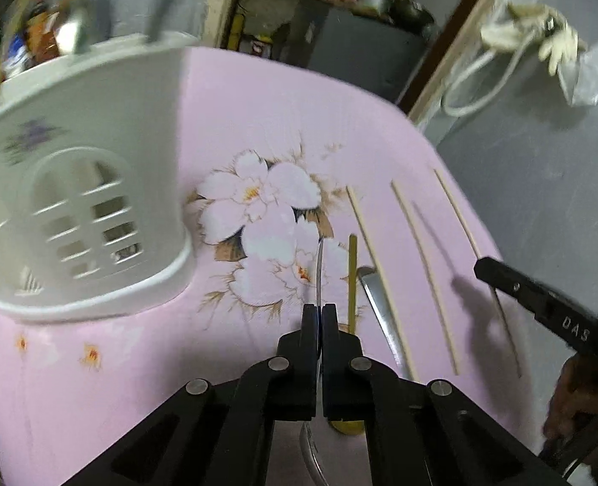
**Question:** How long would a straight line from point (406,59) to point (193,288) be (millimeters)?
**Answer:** roughly 1250 millimeters

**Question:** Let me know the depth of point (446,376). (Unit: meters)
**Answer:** roughly 0.151 meters

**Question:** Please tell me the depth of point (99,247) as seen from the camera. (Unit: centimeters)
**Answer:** roughly 8.5 centimeters

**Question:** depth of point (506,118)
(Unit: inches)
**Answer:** roughly 21.0 inches

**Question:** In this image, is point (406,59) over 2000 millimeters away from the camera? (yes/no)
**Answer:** no

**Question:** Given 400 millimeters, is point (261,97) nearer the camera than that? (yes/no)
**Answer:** yes

